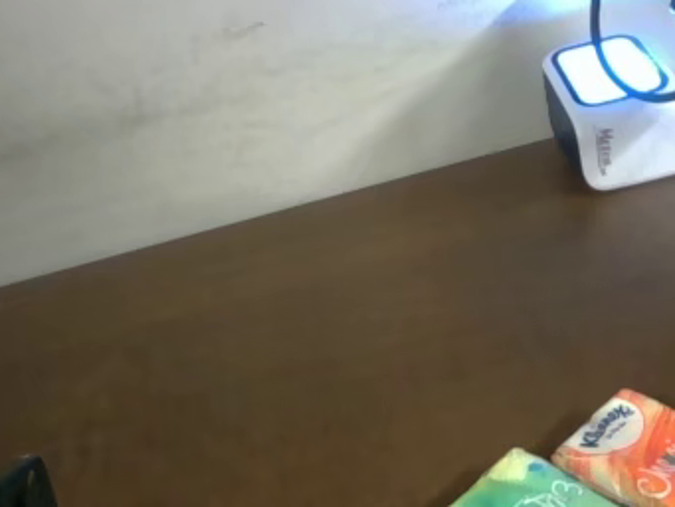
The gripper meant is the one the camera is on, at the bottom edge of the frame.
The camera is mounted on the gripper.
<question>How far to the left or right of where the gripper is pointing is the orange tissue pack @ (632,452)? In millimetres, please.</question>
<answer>From here, 107 mm right.</answer>
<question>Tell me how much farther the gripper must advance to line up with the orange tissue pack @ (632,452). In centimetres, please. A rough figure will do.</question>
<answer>Close to 13 cm.</answer>
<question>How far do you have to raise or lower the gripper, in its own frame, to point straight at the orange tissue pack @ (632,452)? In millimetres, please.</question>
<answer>Move the gripper 115 mm down.</answer>
